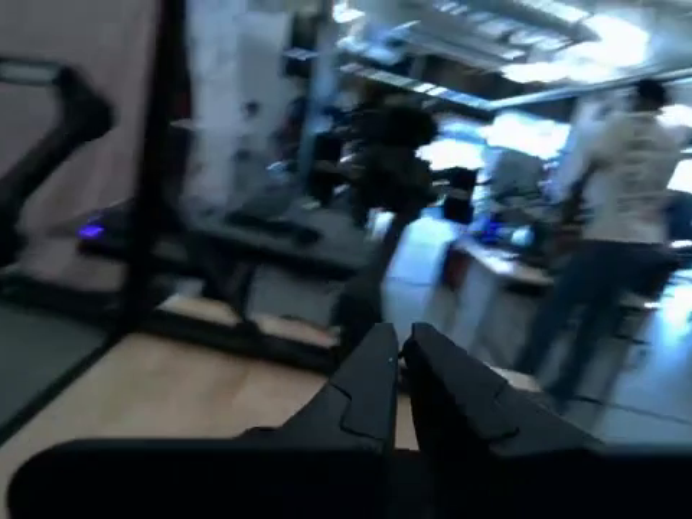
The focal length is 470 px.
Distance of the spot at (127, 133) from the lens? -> approx. 2.32 metres
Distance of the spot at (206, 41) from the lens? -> approx. 2.51 metres
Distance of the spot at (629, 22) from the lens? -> approx. 4.62 metres
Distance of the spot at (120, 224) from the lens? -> approx. 1.21 metres
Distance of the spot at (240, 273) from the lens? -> approx. 1.17 metres
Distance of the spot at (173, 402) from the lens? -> approx. 0.63 metres
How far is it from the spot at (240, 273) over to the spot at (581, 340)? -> approx. 2.36 metres
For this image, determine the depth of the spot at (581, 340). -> approx. 2.77 metres
